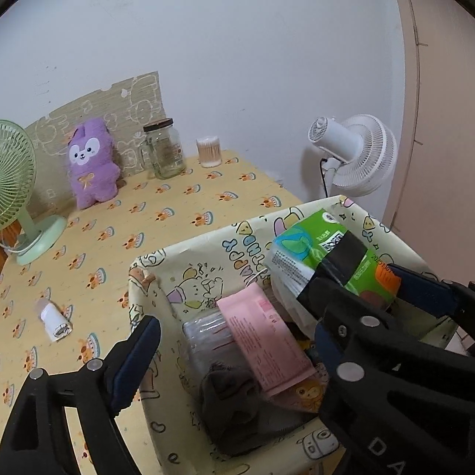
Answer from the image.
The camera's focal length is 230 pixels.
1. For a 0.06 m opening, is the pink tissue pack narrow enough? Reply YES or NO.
YES
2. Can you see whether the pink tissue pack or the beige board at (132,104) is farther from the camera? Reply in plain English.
Ranking the pink tissue pack and the beige board at (132,104) by depth, the farther comes out as the beige board.
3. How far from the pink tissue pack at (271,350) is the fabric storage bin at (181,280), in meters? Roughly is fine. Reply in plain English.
distance from the fabric storage bin at (181,280) to the pink tissue pack at (271,350) is roughly 0.09 m
